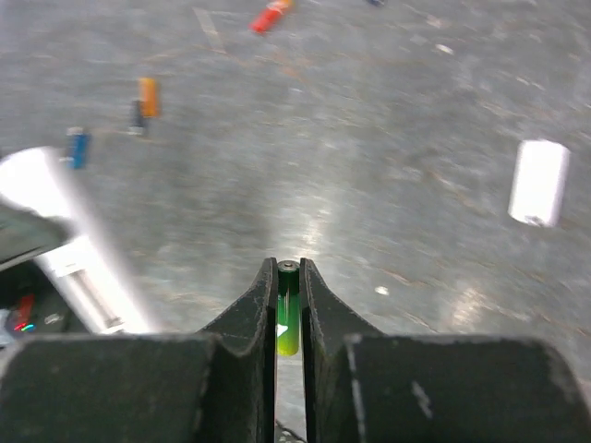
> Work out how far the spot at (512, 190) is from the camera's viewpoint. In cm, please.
About 26.8 centimeters
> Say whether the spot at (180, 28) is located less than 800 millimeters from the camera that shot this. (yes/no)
Yes
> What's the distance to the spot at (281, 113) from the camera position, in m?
About 0.338 meters
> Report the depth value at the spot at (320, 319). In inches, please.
About 3.3 inches
